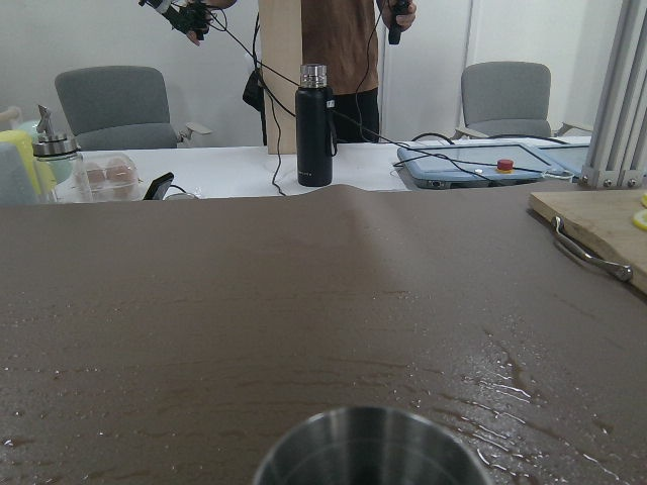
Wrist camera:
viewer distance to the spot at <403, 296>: 37.2 centimetres
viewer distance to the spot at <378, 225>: 49.8 centimetres
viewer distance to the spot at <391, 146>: 123.8 centimetres
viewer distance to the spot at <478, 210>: 53.6 centimetres
